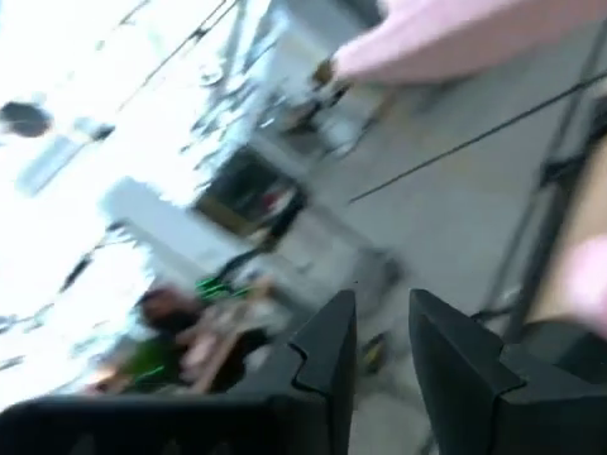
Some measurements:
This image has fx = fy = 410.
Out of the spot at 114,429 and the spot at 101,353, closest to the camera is the spot at 114,429.
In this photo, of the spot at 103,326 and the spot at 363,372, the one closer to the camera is the spot at 363,372.
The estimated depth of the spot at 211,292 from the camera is 10 feet.
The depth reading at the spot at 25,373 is 11 feet.
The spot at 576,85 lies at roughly 8 feet from the camera.
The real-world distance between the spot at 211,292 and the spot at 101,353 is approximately 4 feet.
